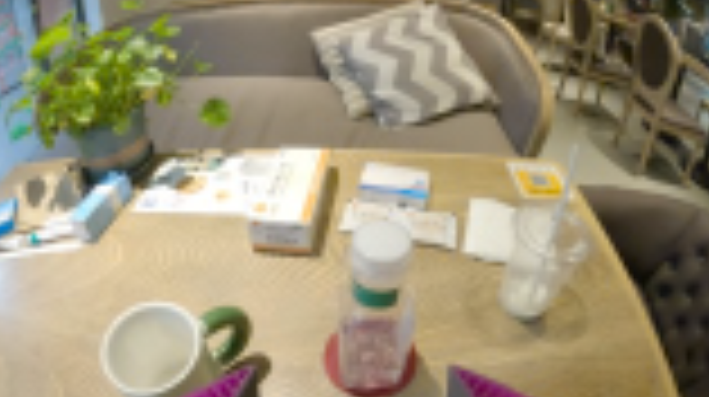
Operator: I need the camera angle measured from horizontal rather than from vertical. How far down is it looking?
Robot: 38°
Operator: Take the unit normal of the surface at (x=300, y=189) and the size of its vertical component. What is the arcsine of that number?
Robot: 87°
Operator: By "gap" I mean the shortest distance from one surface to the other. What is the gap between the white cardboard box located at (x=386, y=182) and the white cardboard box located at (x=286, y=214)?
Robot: 4 cm
